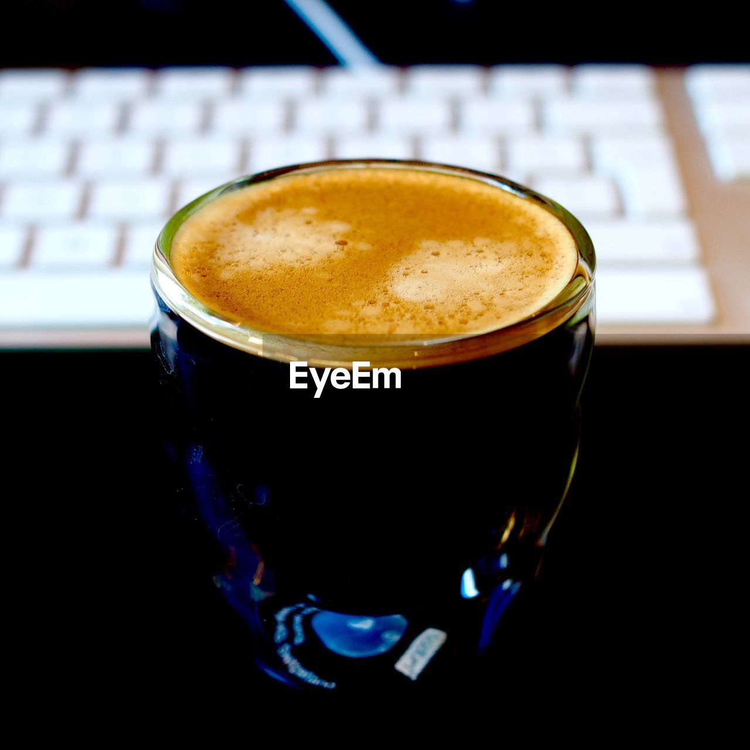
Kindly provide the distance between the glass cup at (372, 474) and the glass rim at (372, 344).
2.8 cm
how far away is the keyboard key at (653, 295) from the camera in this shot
25.3 cm
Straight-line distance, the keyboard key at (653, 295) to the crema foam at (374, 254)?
7.3 cm
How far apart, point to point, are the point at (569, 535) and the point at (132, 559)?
8.0 cm
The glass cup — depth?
19.6 cm
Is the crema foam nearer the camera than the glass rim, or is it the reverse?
The glass rim
